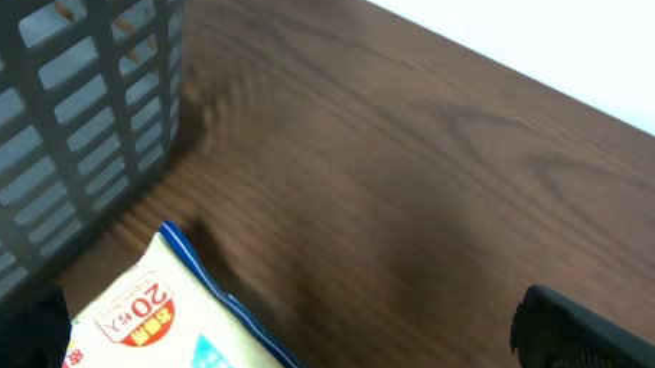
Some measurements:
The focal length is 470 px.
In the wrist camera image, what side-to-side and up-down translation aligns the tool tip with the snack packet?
Left: 5.9 cm / down: 12.6 cm

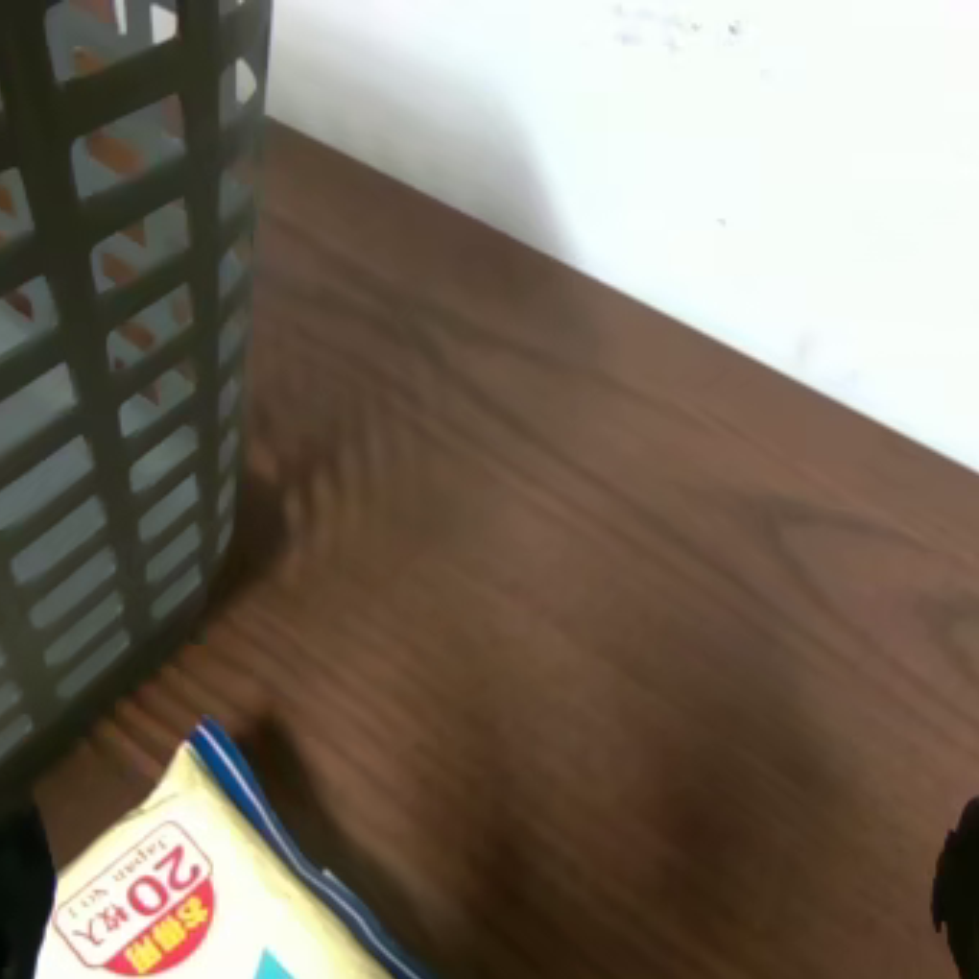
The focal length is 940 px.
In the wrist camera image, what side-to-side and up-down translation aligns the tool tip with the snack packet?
Left: 7.3 cm / down: 13.4 cm

